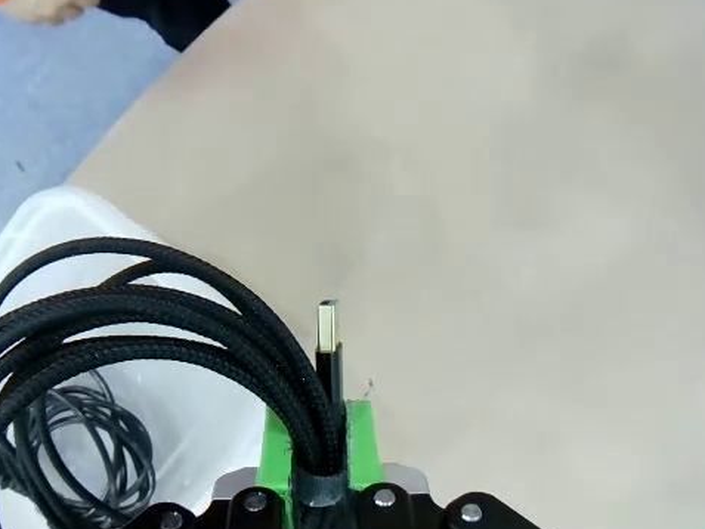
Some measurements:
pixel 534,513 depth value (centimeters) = 37.3
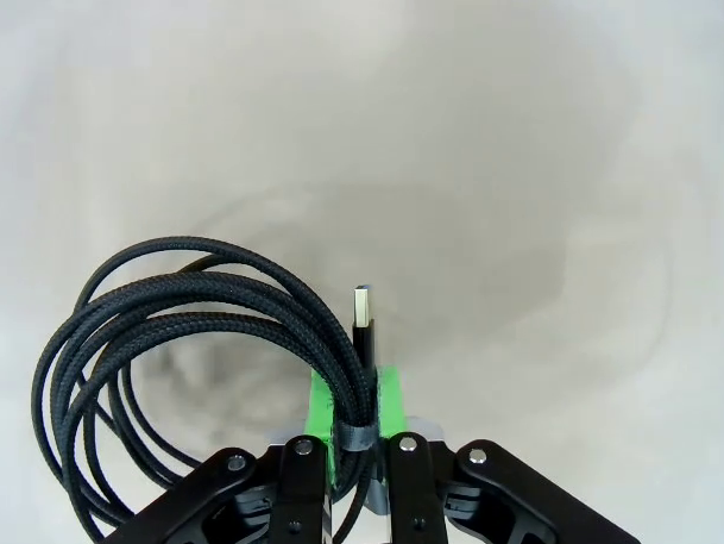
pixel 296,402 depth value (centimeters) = 18.0
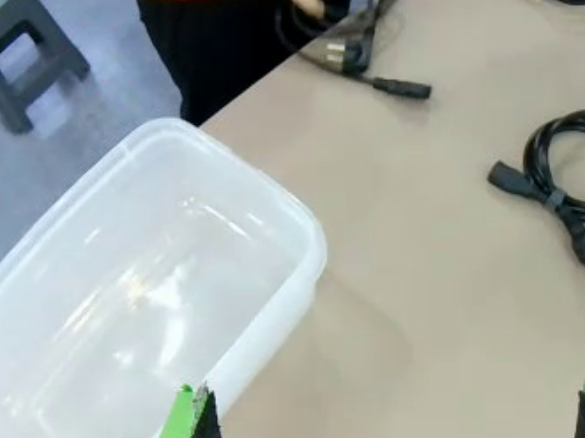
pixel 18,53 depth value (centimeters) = 205.7
